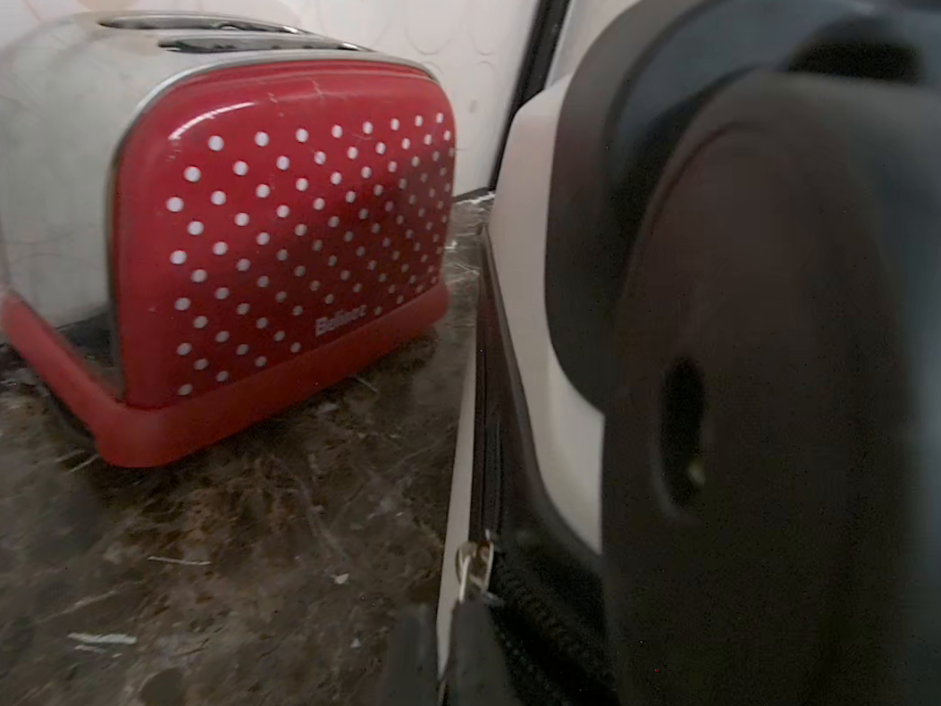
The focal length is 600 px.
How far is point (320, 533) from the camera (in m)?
0.316
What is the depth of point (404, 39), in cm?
60.0
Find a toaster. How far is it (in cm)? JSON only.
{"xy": [222, 161], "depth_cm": 28.0}
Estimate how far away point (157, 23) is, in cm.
35.1
